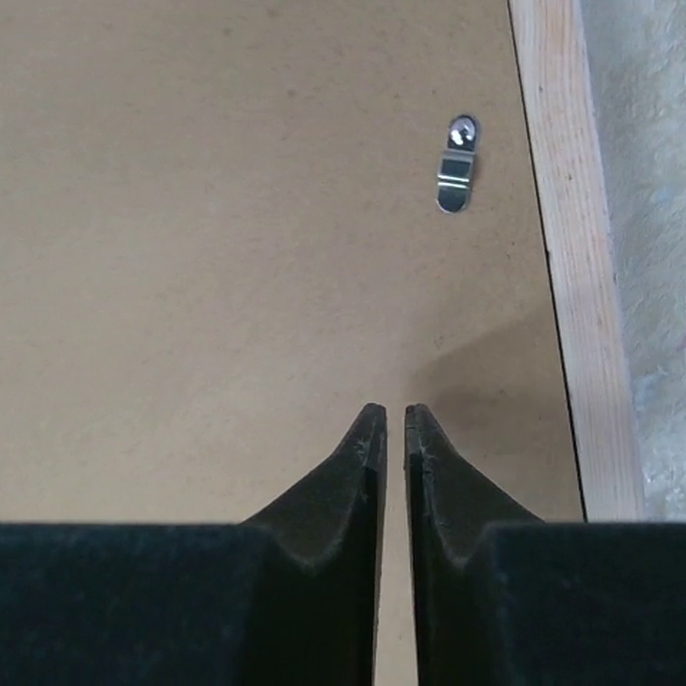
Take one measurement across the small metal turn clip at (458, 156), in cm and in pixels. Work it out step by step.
True size ≈ 2.6 cm
Edge pixels: (448, 212), (466, 115)
Size in pixels = sqrt((466 - 448)^2 + (212 - 115)^2) = 99 px
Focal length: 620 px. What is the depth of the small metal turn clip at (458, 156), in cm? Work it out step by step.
Depth = focal length * true size / size in pixels = 620 * 2.6 / 99 = 16.3 cm
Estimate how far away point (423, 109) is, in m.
0.166
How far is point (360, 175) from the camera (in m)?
0.173
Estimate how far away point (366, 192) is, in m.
0.174
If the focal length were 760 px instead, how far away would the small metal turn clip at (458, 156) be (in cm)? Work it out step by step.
Depth = focal length * true size / size in pixels = 760 * 2.6 / 99 = 20.0 cm
